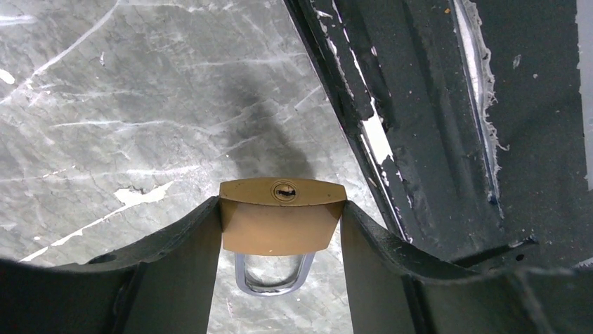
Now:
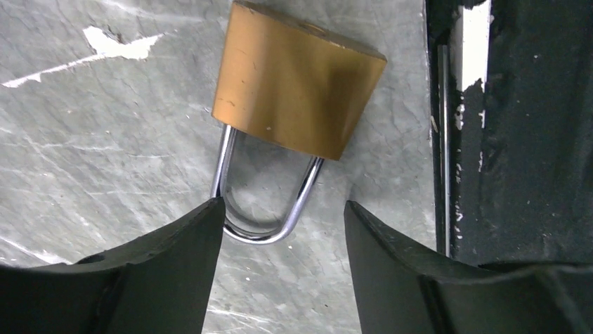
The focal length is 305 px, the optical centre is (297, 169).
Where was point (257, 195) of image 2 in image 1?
[264, 268]
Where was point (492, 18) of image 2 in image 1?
[382, 119]
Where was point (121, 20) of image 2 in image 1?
[142, 180]
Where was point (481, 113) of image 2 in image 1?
[397, 173]
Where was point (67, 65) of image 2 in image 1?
[103, 218]
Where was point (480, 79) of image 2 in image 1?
[388, 155]
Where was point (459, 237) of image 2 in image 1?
hidden
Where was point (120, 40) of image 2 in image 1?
[142, 192]
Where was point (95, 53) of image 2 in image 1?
[124, 205]
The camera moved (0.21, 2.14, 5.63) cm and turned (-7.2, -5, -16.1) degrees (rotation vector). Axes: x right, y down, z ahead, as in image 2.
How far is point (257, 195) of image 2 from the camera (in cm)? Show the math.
Same point in image 1: (264, 268)
Lens distortion: small
Corrected for the turn = (264, 268) rotated by (7.2, 5, 16.1) degrees = (271, 218)
Parallax in y = 218 − 195 = 23 px
Pixels from centre = 218 − 169 = 49 px
Depth = (focal length × move down − pixels from centre × move ahead) ÷ parallax = (305 × 2.14 − 49 × 5.63) ÷ 23 = (652.7 − 275.87) ÷ 23 = 376.83 ÷ 23 = 16.4 cm
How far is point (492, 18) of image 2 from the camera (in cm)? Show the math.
Same point in image 1: (382, 119)
Lens distortion: small
Corrected for the turn = (382, 119) rotated by (7.2, 5, 16.1) degrees = (430, 108)
Parallax in y = 108 − 18 = 90 px
Pixels from centre = 108 − 169 = -61 px
Depth = (focal length × move down − pixels from centre × move ahead) ÷ parallax = (305 × 2.14 − (-61) × 5.63) ÷ 90 = (652.7 − (-343.43)) ÷ 90 = 996.13 ÷ 90 = 11.1 cm
